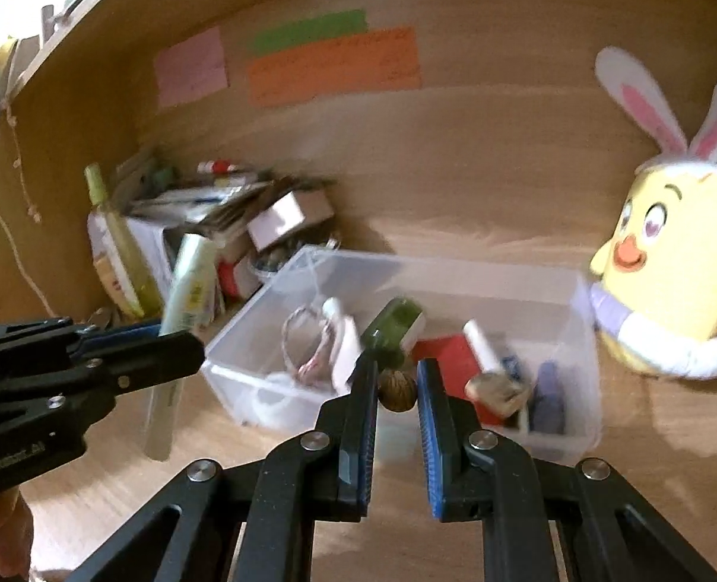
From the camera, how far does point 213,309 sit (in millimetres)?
415

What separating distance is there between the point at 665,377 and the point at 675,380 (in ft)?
0.035

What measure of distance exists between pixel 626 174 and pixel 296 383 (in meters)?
0.354

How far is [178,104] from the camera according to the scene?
16.84 inches

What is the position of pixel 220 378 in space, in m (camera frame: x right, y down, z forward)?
(-0.098, 0.062, 0.242)

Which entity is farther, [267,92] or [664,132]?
[267,92]

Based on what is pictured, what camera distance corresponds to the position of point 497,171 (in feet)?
1.081

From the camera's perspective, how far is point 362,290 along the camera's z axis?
35.2 cm

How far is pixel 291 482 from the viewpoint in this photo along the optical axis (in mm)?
68

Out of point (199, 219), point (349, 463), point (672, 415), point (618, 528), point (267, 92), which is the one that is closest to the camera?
point (618, 528)

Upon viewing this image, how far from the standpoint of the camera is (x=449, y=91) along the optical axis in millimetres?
303

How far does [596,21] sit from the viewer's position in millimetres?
202

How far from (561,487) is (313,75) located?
0.403 m

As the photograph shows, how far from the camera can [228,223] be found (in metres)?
0.388

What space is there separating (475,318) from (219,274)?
0.945 feet

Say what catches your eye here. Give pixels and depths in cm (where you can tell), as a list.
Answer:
- white tube (485, 346): 28.0 cm
- yellow plush chick (684, 266): 16.9 cm
- red box (453, 355): 29.6 cm
- yellow-green bottle (114, 242): 35.8 cm
- pink-and-white cord (310, 349)
- clear plastic bin (518, 284)

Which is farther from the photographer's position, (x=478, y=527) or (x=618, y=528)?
(x=478, y=527)

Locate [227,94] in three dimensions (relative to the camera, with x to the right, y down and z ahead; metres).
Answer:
(-0.170, -0.243, 0.393)
